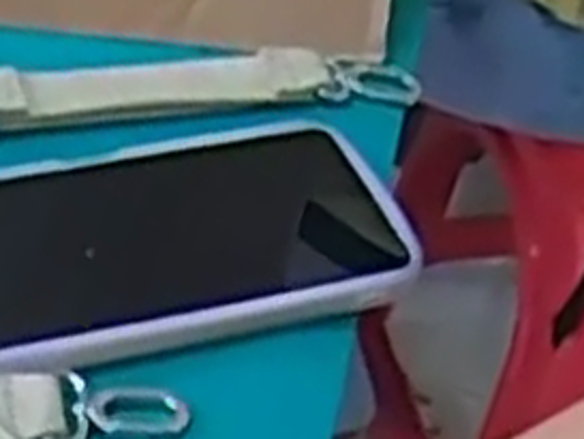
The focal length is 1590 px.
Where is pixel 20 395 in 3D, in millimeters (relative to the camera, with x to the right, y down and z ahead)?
(-78, 51, 456)

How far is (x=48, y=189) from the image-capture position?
52.3 centimetres

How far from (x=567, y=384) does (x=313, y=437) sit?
0.59m

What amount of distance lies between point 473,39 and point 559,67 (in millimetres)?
53

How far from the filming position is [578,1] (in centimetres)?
97.5

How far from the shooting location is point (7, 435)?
444 millimetres

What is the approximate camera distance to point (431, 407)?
4.941ft

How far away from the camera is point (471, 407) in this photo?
151.1 centimetres

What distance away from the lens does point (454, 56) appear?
978mm

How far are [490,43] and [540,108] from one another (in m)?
0.05

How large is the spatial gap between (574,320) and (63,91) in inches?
21.86

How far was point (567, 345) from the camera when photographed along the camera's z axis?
1053mm

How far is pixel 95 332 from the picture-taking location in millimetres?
473

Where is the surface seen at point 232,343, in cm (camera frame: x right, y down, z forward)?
(-1.8, 3.8, 49.0)

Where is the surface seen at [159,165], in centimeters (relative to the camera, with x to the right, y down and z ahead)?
(-4.5, -1.8, 54.1)

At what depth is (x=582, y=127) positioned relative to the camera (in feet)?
3.26
